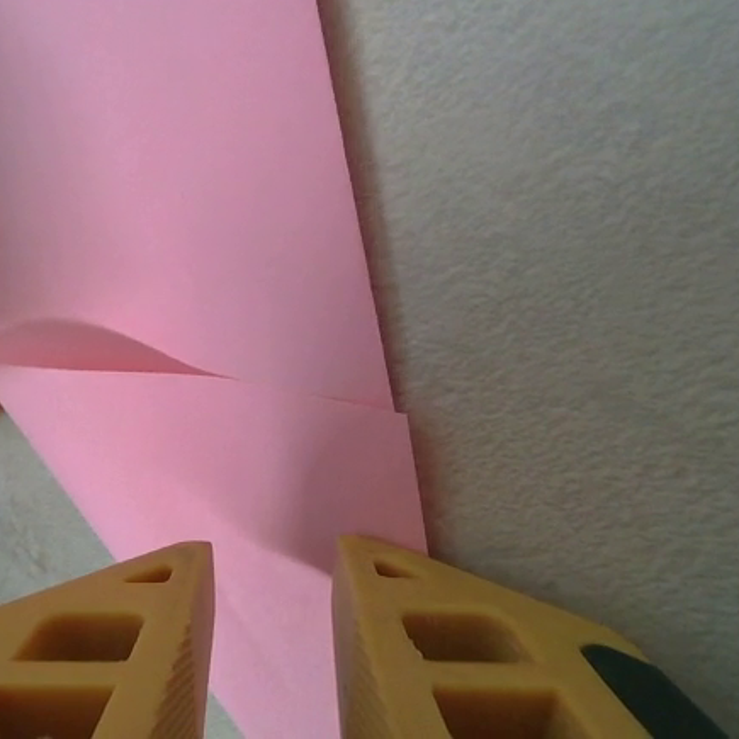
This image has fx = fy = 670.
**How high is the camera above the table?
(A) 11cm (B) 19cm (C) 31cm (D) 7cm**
D

